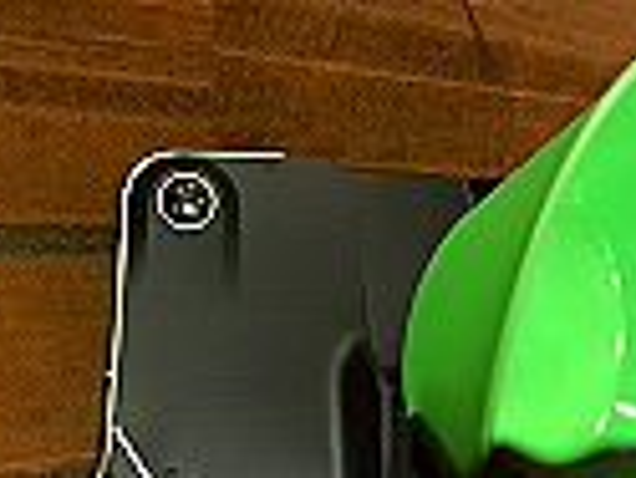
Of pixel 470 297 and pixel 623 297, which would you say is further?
pixel 623 297

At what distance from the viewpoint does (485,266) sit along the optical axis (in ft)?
0.370

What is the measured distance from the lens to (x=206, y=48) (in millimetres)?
782

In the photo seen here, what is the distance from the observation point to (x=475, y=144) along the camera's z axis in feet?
3.009

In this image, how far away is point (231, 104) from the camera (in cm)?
78.0

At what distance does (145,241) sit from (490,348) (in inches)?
14.67

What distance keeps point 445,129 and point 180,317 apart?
675 mm

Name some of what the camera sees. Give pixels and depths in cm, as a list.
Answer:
- green bowl (608, 266): 16.3 cm

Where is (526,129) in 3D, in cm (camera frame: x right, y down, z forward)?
(44.7, -23.5, 95.9)

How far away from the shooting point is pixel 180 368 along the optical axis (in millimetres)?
410

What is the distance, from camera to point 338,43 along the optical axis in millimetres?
858

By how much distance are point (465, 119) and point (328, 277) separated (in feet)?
2.011

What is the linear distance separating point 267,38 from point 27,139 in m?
0.407

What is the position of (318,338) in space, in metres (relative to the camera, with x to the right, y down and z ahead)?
(0.001, 0.095, 0.444)

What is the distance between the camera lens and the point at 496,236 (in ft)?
0.375

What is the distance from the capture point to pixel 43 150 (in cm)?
68.7

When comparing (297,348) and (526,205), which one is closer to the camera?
(526,205)
